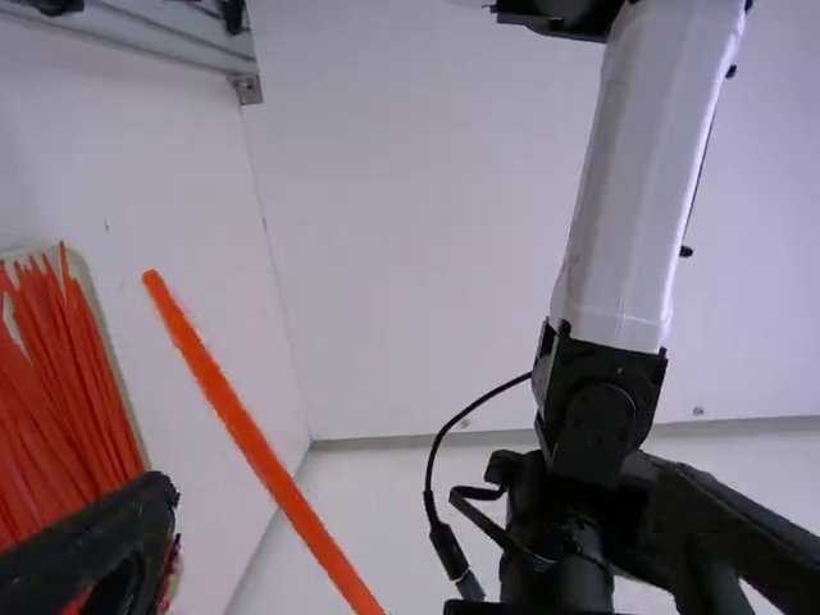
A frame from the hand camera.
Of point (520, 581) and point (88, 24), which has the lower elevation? Point (88, 24).
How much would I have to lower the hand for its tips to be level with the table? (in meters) Approximately 0.334 m.
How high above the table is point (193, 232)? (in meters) Approximately 0.000 m.
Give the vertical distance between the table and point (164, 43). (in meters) Approximately 0.034 m.
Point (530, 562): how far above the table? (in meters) Approximately 0.364 m.
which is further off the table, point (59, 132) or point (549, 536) Point (549, 536).
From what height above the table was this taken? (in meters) Approximately 0.350 m.
